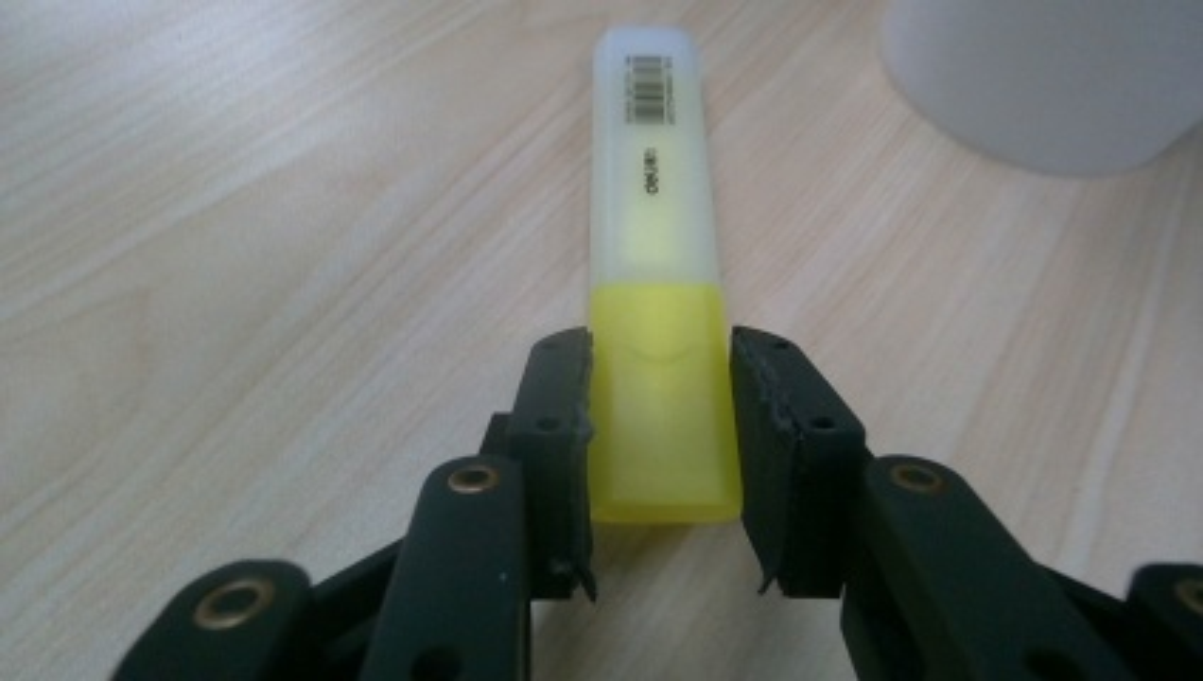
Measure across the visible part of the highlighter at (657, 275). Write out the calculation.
Physical span ~ 2.2 cm
Edge pixels: (591, 275), (719, 275)
Span in the image = 719 - 591 = 128 px
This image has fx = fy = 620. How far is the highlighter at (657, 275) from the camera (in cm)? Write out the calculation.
Distance from the camera = focal length * physical span / span in the image = 620 * 2.2 / 128 = 10.7 cm
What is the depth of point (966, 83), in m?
0.150
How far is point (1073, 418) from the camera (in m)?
0.125
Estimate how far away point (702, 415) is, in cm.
9.1
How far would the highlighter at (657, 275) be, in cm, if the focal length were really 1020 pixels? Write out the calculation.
Distance from the camera = focal length * physical span / span in the image = 1020 * 2.2 / 128 = 17.5 cm
